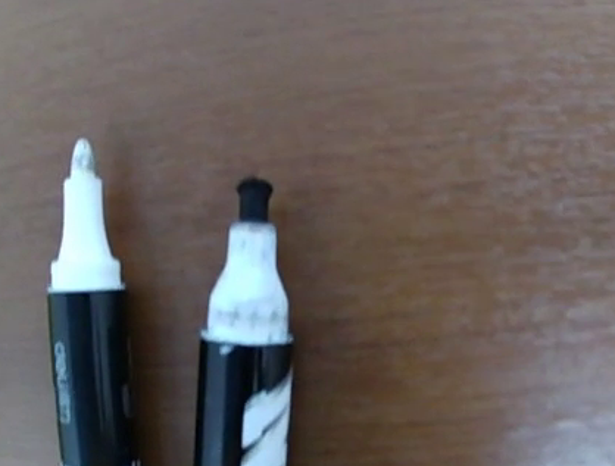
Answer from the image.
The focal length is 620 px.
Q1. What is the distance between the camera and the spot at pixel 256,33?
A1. Maybe 11 centimeters.

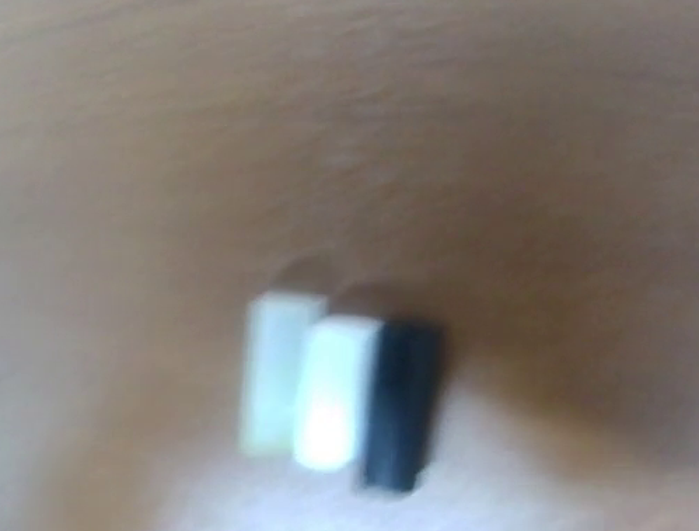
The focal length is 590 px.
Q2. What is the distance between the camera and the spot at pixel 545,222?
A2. Maybe 13 centimeters.

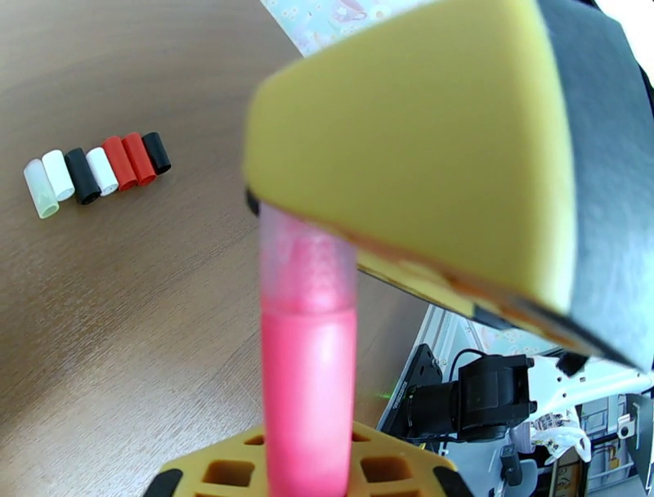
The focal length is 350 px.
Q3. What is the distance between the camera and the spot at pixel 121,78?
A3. Maybe 23 centimeters.

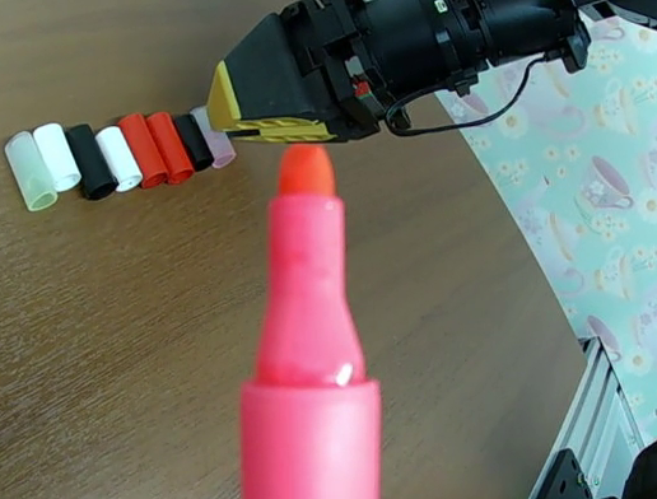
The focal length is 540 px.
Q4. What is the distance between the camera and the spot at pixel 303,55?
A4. Maybe 25 centimeters.

